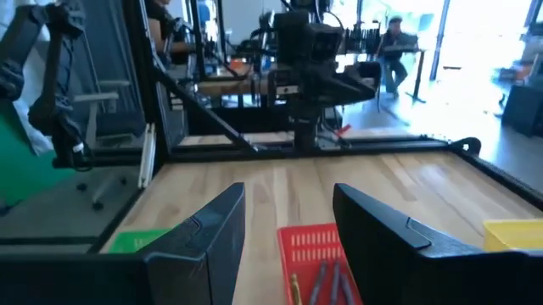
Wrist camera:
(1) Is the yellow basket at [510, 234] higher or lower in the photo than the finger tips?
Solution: Lower
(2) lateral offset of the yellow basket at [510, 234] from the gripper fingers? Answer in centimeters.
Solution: 30.4 cm to the right
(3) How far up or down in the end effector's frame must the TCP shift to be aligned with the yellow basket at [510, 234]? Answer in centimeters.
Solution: 17.1 cm down
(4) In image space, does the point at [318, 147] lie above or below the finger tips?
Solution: Above
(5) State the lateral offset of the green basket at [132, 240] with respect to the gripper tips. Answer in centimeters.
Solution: 19.7 cm to the left
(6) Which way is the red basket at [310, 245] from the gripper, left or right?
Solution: Right
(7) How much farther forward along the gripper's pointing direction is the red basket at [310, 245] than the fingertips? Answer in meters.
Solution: Approximately 0.211 m
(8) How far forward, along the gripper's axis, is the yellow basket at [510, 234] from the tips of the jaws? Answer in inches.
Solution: Approximately 8.0 in
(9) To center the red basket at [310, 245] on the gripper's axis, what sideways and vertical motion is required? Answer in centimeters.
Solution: 4.4 cm to the right, then 19.4 cm down
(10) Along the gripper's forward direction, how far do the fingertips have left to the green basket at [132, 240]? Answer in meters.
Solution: Approximately 0.211 m
